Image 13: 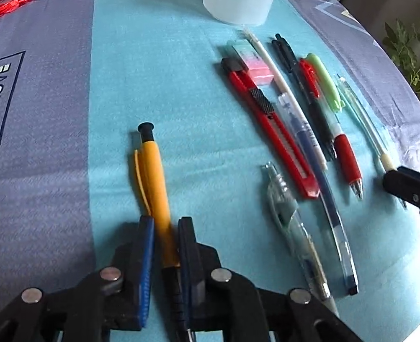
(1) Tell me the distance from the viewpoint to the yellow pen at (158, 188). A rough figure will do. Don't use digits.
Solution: One hundred thirty millimetres
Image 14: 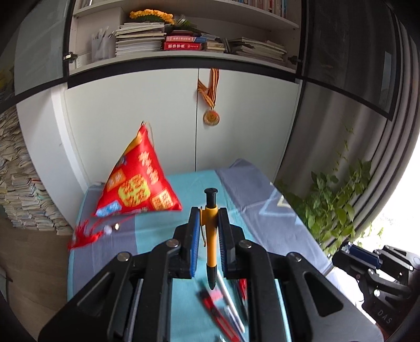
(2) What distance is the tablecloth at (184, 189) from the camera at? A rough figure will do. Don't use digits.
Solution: Four hundred forty-four millimetres
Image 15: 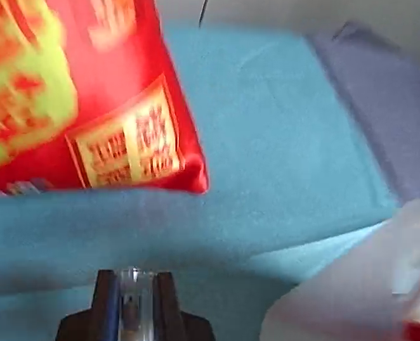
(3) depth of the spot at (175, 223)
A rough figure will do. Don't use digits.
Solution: One hundred ninety-four millimetres
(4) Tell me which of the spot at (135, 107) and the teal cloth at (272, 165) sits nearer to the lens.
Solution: The spot at (135, 107)
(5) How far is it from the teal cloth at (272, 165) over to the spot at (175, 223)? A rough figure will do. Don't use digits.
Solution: Seventy-three millimetres
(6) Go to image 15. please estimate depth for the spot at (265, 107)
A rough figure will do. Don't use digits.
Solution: Two hundred fifty-nine millimetres
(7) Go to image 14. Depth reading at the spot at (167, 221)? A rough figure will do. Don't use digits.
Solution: Three hundred fifty-three millimetres
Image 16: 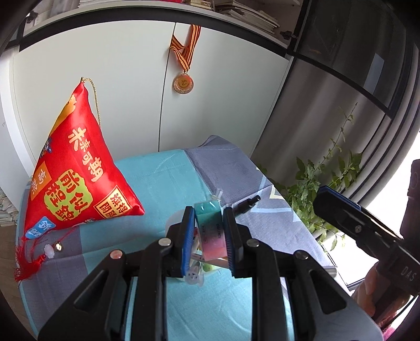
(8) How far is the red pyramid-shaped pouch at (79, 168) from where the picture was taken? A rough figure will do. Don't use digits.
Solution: One hundred thirty-seven millimetres
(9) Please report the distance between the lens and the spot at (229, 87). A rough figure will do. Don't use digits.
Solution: Five hundred thirty-five millimetres
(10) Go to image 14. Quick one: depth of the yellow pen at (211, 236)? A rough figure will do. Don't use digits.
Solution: One hundred twenty millimetres
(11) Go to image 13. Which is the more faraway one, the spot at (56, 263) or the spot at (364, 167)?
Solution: The spot at (364, 167)
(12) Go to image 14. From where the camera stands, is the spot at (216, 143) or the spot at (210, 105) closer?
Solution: The spot at (210, 105)
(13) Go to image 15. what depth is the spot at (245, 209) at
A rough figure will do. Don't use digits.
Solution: Two hundred eleven millimetres
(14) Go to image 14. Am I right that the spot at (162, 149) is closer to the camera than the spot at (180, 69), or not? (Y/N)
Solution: N
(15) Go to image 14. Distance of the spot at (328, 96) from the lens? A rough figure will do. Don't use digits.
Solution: Five hundred sixty-five millimetres
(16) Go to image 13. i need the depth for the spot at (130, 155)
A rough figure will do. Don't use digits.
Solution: One hundred forty millimetres
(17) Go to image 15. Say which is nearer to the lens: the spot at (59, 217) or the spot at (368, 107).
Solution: The spot at (59, 217)
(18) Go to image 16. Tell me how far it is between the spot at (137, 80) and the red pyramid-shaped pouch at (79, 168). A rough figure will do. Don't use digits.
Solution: Three hundred forty-nine millimetres
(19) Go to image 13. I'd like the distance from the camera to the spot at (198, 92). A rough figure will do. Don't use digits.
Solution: One hundred seventy-three millimetres
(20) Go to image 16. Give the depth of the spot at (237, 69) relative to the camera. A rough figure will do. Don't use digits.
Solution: Four hundred ninety-one millimetres
